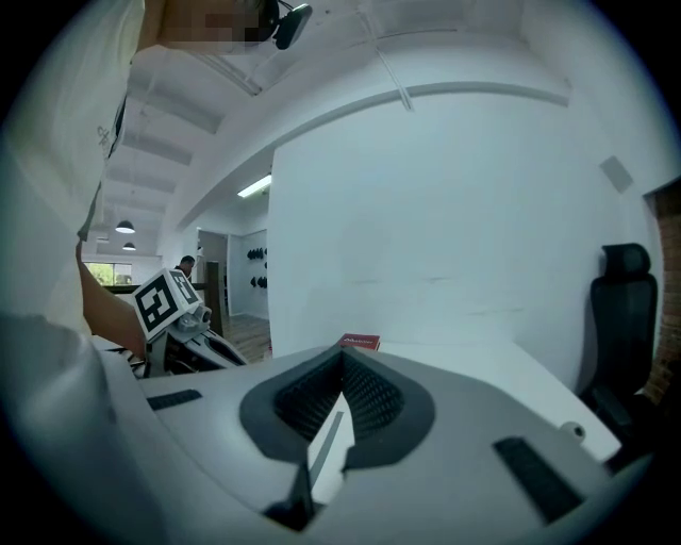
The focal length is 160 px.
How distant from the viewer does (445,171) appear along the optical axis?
0.583 meters

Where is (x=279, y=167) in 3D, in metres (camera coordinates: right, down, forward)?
(-0.458, -0.771, 1.029)

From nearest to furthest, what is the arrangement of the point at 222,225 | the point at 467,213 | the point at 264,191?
the point at 467,213, the point at 264,191, the point at 222,225

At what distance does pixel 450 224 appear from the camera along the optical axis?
1.913 feet

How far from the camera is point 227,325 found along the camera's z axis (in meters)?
3.145

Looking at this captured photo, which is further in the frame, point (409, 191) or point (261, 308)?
point (261, 308)

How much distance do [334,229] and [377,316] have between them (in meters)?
0.479

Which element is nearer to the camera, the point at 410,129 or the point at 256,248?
the point at 410,129

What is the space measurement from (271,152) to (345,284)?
128.2cm

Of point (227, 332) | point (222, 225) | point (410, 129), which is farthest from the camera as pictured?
point (222, 225)

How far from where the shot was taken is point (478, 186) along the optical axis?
20.58 inches

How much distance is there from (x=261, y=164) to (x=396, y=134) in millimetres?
1220

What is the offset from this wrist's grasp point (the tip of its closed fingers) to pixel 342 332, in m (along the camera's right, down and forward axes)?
(0.011, 0.252, 0.673)

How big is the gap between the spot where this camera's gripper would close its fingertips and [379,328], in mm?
656

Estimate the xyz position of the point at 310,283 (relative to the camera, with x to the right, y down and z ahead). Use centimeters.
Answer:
(-17.1, 6.5, 87.4)

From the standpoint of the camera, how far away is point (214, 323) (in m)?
1.628

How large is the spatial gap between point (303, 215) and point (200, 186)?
6.940 ft

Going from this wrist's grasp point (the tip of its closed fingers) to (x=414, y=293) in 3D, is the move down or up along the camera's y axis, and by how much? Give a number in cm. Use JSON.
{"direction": "down", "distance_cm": 3.7}

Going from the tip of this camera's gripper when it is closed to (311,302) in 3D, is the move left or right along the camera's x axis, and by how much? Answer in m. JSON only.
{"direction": "left", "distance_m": 0.158}

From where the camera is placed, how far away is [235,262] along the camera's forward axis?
13.586ft

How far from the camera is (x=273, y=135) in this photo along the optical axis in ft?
3.305

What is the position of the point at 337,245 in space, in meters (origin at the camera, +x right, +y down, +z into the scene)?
(-0.018, -0.134, 0.806)

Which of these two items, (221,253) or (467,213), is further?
(221,253)

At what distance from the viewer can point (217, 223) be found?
3616mm

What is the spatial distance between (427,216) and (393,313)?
17.59 inches

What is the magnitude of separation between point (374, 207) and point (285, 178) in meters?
0.690

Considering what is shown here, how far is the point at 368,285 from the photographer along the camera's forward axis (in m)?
0.732
